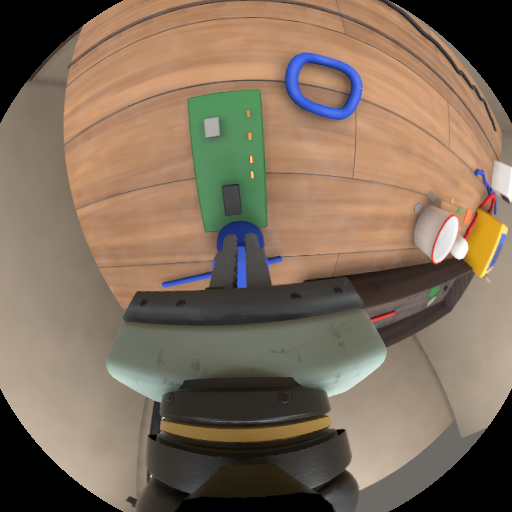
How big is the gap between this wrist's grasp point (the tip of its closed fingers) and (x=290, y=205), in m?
0.109

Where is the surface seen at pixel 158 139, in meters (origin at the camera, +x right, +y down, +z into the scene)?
(-0.127, -0.152, 0.165)

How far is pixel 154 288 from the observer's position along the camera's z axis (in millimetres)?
296

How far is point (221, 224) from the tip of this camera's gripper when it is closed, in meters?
0.084

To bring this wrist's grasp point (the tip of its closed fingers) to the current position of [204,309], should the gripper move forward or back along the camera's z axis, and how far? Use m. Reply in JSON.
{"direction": "back", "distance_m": 0.096}

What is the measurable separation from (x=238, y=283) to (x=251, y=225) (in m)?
0.078

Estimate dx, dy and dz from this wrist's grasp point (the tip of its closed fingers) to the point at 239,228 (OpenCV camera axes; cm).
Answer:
(-0.7, -2.3, 5.7)

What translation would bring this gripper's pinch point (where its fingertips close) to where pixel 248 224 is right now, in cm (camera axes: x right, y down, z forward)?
(0.4, -3.0, 6.4)

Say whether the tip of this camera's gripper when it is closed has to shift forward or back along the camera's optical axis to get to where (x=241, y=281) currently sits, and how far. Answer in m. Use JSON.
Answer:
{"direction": "forward", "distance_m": 0.055}

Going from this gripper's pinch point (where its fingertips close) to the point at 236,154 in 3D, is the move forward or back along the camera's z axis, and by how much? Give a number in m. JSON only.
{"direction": "forward", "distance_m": 0.022}

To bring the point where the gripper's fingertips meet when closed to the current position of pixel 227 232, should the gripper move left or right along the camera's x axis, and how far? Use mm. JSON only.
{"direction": "left", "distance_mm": 23}

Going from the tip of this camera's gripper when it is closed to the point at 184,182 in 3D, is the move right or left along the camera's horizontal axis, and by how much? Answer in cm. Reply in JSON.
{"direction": "left", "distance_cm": 8.1}

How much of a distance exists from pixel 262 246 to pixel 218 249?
61 millimetres

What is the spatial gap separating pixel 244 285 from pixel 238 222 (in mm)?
83

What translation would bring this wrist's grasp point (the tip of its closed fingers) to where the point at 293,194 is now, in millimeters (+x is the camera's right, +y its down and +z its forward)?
(65, -72, 60)

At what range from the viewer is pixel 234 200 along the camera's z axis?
209 mm

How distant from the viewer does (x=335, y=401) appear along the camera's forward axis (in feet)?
3.268

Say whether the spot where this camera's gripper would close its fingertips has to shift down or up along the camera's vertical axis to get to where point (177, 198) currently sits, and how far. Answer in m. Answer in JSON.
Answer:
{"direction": "up", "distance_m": 0.067}

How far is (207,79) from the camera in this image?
129 millimetres

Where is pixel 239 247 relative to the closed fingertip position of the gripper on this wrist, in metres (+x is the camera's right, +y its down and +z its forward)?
(-0.004, 0.003, 0.022)
